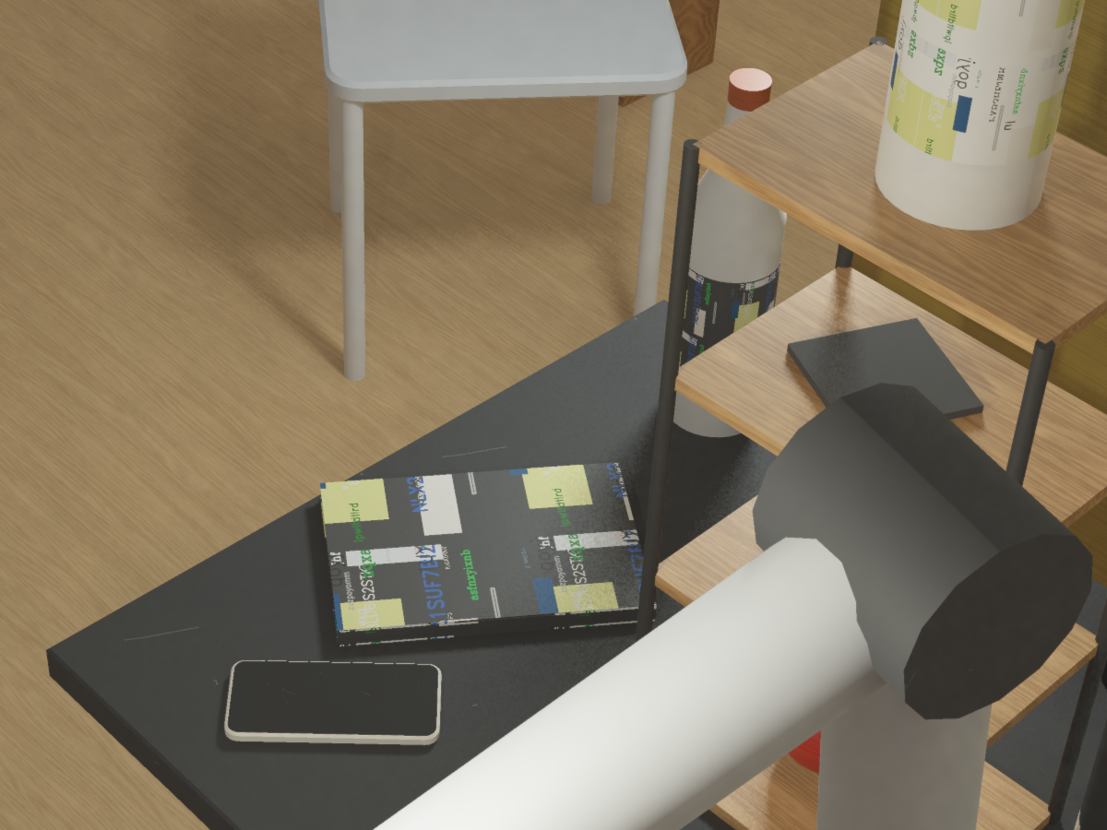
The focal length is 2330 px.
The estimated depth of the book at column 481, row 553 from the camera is 1.68 m.
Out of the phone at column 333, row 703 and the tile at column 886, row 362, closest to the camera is the tile.
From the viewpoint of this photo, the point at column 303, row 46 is 3.68 m away.
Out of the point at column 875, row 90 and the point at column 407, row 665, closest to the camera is the point at column 875, row 90.
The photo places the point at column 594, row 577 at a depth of 1.66 m.
